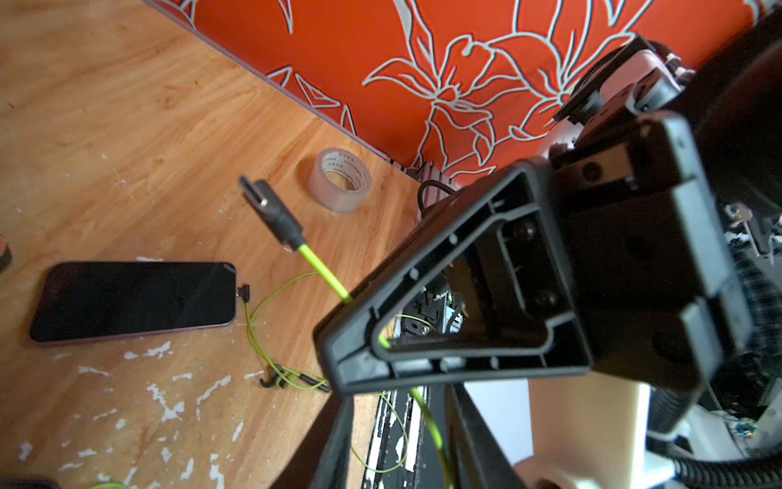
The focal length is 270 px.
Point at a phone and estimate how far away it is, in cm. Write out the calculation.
Position in the image: (102, 299)
Opposite edges: (130, 262), (135, 334)
Apparent size = sqrt((135 - 130)**2 + (334 - 262)**2) = 72 px
Actual size ~ 7.0 cm
Depth = focal length * actual size / apparent size = 270 * 7.0 / 72 = 26.2 cm
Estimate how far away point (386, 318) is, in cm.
7.8
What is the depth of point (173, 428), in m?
0.242
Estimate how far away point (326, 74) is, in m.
0.588
